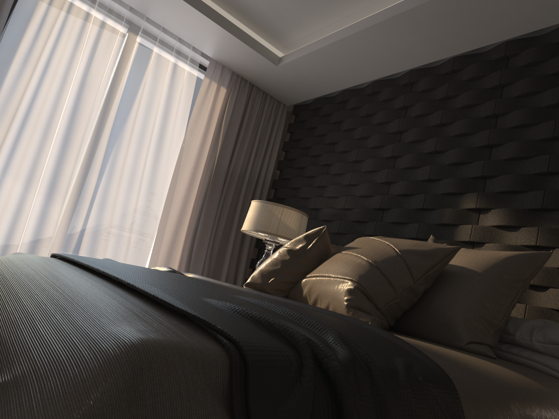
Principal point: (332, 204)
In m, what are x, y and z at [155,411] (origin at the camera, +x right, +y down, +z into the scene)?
(-0.24, 0.27, 0.64)

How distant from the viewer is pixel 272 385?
75 centimetres

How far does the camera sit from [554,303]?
2275 millimetres

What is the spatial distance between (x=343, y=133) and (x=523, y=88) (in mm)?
1655

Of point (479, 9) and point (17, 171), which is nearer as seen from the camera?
point (479, 9)

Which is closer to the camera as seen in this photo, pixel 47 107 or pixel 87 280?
pixel 87 280

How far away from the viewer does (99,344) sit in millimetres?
692

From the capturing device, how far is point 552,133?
2.55m

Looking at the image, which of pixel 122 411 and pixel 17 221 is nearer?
pixel 122 411

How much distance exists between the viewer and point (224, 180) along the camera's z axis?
14.4 ft

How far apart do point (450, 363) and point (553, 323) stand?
0.81m

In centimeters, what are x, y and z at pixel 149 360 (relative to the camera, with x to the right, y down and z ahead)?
(-25, 22, 66)

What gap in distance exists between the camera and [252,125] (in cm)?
464

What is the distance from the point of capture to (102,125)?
3.65 metres

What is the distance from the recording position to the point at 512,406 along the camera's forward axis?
48.0 inches

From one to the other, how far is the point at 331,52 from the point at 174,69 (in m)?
1.39

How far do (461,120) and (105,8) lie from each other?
2807 millimetres

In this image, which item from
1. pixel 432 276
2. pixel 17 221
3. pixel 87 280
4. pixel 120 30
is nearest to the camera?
pixel 87 280

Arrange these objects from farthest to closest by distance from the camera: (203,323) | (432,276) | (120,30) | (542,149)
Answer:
1. (120,30)
2. (542,149)
3. (432,276)
4. (203,323)

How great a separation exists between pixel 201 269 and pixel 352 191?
1.53 meters

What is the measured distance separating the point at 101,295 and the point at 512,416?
1.00 meters

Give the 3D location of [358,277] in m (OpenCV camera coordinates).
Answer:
(0.10, 0.28, 1.83)

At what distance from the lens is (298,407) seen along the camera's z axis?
29.6 inches
